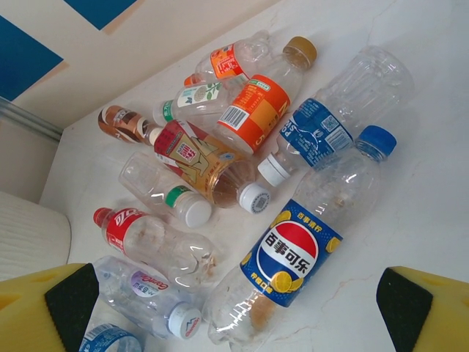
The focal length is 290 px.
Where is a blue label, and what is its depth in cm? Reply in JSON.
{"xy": [298, 242], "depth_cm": 23.4}
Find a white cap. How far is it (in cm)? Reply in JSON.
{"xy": [185, 320], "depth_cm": 29.1}
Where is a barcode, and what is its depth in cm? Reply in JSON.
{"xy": [235, 116], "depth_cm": 32.6}
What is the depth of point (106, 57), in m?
0.59
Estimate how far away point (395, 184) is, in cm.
26.3
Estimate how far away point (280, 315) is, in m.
0.27
